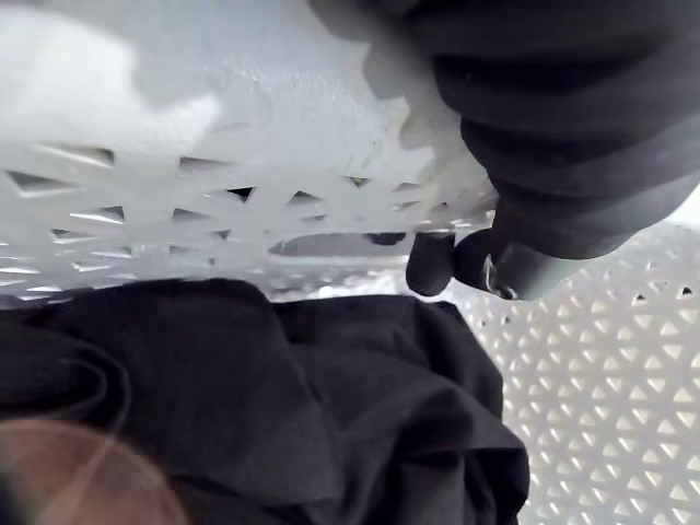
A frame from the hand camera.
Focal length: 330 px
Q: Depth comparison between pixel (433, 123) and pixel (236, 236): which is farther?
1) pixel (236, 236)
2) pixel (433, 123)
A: 1
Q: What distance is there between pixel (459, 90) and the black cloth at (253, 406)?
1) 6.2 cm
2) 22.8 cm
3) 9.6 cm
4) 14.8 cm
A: 3
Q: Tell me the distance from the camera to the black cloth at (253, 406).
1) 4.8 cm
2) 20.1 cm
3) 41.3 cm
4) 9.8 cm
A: 4
